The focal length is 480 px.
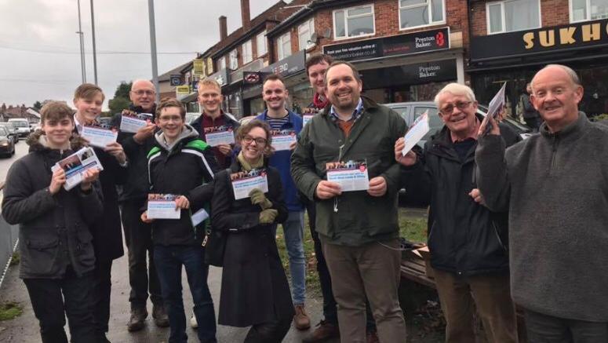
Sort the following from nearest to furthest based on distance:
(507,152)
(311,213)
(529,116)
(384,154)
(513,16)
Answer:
(507,152) → (384,154) → (311,213) → (529,116) → (513,16)

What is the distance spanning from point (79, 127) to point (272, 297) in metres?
2.09

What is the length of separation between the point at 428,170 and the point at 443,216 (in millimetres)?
303

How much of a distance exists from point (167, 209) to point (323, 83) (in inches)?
66.3

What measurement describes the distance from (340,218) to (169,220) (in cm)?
143

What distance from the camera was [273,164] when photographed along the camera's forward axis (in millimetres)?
4207

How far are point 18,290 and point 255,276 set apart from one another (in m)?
3.84

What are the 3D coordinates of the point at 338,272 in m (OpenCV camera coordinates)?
(0.23, 0.68, 3.26)

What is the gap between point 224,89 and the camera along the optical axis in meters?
35.6

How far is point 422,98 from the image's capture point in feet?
70.3

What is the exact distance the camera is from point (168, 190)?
3.79 m

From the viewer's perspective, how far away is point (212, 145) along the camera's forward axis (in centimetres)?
429

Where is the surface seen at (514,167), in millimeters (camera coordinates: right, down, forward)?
(1088, -20, 2508)

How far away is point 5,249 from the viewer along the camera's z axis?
6.29 metres

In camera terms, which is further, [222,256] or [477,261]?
[222,256]

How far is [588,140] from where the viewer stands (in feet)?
7.39

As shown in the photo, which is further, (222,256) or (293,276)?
(293,276)

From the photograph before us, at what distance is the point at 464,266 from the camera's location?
9.21 feet

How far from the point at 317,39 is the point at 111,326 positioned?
796 inches

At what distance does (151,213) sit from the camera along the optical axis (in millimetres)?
3713

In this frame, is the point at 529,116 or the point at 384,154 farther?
the point at 529,116

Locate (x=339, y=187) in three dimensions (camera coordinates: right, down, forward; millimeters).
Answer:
(221, 103, 3033)

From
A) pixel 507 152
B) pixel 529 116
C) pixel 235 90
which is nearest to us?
pixel 507 152
